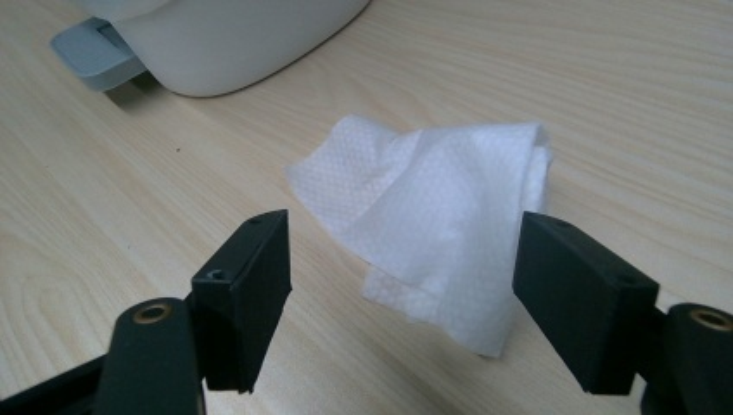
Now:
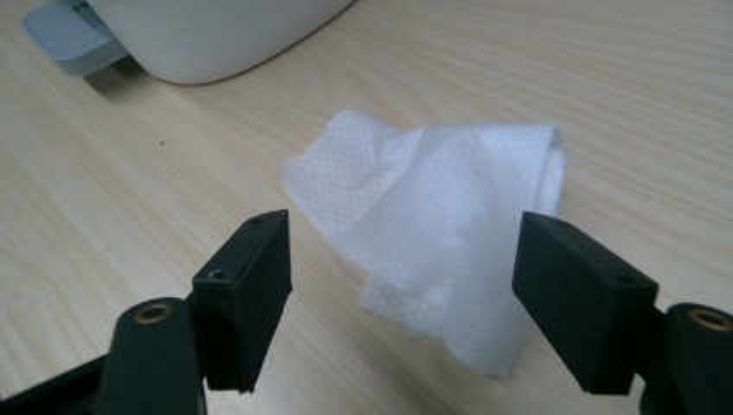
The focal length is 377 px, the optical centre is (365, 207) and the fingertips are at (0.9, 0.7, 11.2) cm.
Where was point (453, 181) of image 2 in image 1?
[447, 178]
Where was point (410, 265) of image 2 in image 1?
[408, 256]
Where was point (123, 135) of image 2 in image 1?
[142, 143]
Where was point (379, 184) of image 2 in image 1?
[380, 183]
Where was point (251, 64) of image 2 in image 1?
[261, 77]
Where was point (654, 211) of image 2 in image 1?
[640, 205]
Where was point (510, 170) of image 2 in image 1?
[498, 165]
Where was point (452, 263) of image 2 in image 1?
[447, 254]
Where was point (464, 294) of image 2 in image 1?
[458, 281]
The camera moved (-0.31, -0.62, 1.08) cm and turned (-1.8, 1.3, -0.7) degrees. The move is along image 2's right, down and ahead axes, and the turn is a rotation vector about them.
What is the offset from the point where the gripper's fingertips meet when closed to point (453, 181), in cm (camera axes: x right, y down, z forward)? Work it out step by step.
Match in image 1: (447, 178)
Lens distortion: small
With the camera's turn undone = (447, 178) rotated by (1.8, -1.3, 0.7) degrees = (439, 167)
Shift in x = 439 - 453 = -14 px
Pixels from centre = 439 - 365 = 74 px
Depth = (focal length * move right - pixels from centre * move ahead) / shift = (377 * (-0.31) - 74 * 1.08) / (-14) = (-116.87 - 79.92) / (-14) = -196.79 / (-14) = 14.1 cm
Right of the camera = (x - centre x) * depth / focal length = (453 - 365) * 14.1 / 377 = 3.3 cm
Down from the camera = (y - centre y) * depth / focal length = (181 - 207) * 14.1 / 377 = -1.0 cm
From the fingertips = (right, down, depth) - fingertips = (3.3, -1.0, 14.1) - (0.9, 0.7, 11.2) = (2.4, -1.7, 2.9) cm
Would closing now pinch that exact spot? no
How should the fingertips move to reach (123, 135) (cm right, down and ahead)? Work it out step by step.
Match in image 1: (142, 143)
Lens distortion: small
With the camera's turn undone = (142, 143) rotated by (1.8, -1.3, 0.7) degrees = (130, 127)
Shift in y = 127 - 135 = -8 px, too small to triangulate
Depth by eye: about 19.9 cm
Right of the camera = (x - centre x) * depth / focal length = (123 - 365) * 19.9 / 377 = -12.8 cm
Down from the camera = (y - centre y) * depth / focal length = (135 - 207) * 19.9 / 377 = -3.8 cm
From the fingertips = (right, down, depth) - fingertips = (-12.8, -3.8, 19.9) - (0.9, 0.7, 11.2) = (-13.7, -4.5, 8.7) cm
Would closing now pinch that exact spot? no
